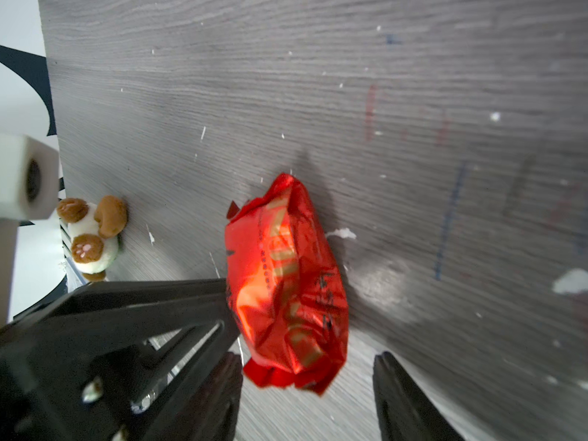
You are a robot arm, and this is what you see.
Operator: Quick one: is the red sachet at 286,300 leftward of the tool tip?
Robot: yes
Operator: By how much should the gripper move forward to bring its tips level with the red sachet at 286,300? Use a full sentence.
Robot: The fingertips would come level with the red sachet at 286,300 after a forward move of 10 mm.
